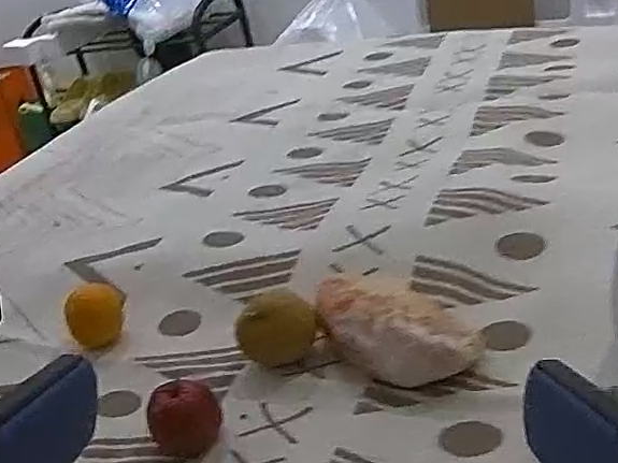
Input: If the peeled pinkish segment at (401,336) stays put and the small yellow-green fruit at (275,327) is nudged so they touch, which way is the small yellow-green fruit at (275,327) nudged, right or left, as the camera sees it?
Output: Right.
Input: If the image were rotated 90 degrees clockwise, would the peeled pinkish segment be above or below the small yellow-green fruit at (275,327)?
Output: Below.
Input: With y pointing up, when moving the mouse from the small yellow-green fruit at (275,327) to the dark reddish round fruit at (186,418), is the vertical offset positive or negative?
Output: Negative.
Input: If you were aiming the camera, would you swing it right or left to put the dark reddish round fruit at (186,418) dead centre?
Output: Left.
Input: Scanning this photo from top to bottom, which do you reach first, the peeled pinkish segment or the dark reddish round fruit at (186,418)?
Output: The peeled pinkish segment.
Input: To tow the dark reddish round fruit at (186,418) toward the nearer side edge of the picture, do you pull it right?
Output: No.
